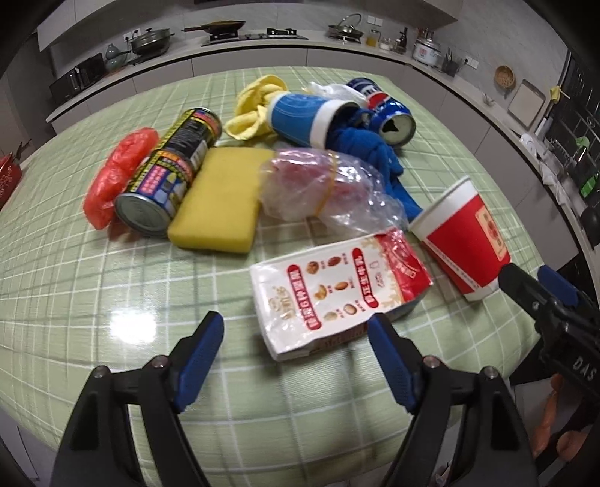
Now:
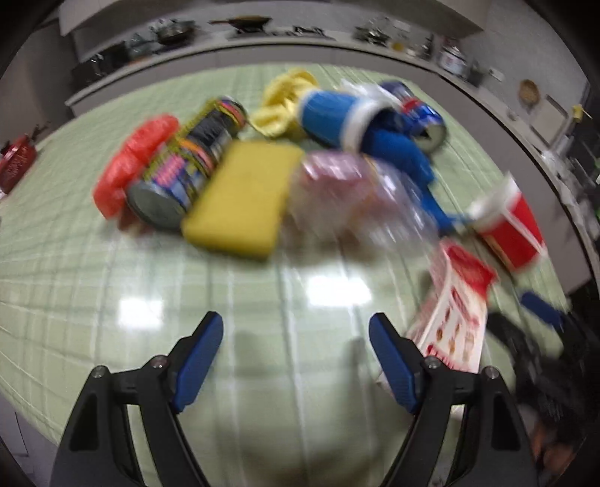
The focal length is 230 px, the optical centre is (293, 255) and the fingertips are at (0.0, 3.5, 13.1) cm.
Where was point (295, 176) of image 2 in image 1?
[267, 175]
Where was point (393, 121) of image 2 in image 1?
[360, 117]
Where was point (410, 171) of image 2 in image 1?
[376, 162]
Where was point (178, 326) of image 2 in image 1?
[169, 326]
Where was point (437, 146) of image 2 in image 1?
[406, 137]
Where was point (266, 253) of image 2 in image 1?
[246, 250]
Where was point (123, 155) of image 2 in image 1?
[108, 168]
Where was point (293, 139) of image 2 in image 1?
[266, 142]
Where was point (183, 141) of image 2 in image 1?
[163, 151]
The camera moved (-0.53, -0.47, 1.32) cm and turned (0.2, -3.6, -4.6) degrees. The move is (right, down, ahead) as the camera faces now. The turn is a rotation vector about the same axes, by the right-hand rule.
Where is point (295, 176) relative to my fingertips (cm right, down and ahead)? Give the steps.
In image 1: (267, 175)
Lens distortion: small
Corrected for the turn = (267, 175) rotated by (-0.2, 3.6, 4.6) degrees = (288, 175)
Shift in x = 288 − 295 = -7 px, too small to triangulate
Depth ≈ 12.9 cm
Right of the camera ≈ 0.1 cm
Down from the camera ≈ -4.7 cm
From the fingertips = (right, down, depth) − fingertips = (0.1, -4.7, 12.9) − (0.0, 3.5, 13.1) = (0.1, -8.2, -0.2) cm
Between the fingers? no
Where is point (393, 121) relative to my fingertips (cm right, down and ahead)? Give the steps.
In image 1: (360, 117)
Lens distortion: too large to triangulate
Depth ≈ 15.8 cm
Right of the camera ≈ 8.6 cm
Down from the camera ≈ -11.5 cm
From the fingertips = (right, down, depth) − fingertips = (8.6, -11.5, 15.8) − (0.0, 3.5, 13.1) = (8.6, -15.0, 2.7) cm
Between the fingers? no
